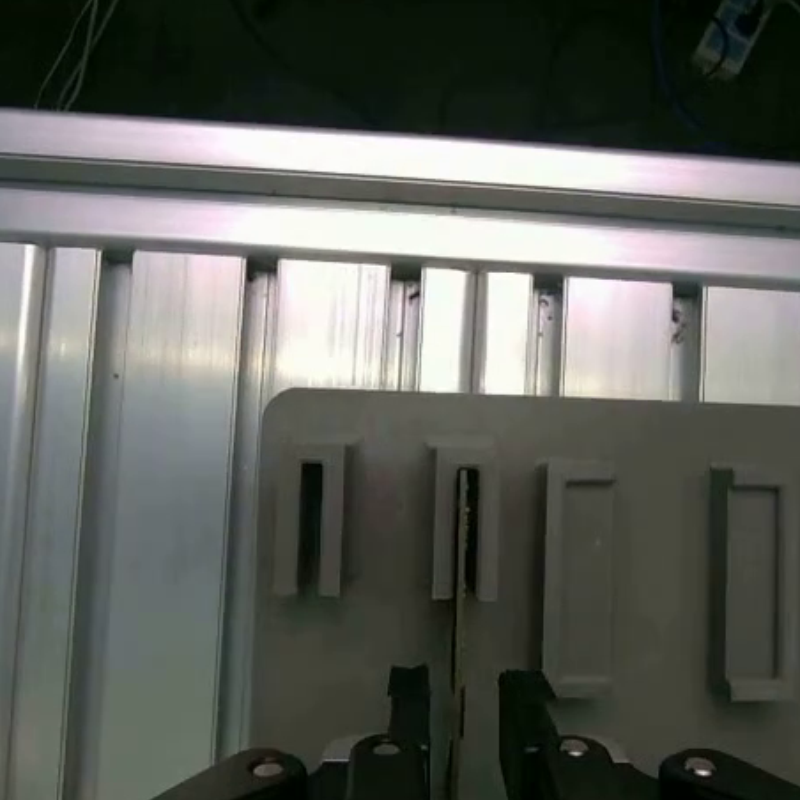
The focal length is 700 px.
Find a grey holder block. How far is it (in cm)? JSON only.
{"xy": [753, 503], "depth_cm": 17.9}
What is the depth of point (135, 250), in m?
0.194
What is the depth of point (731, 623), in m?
0.177
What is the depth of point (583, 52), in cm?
105.5
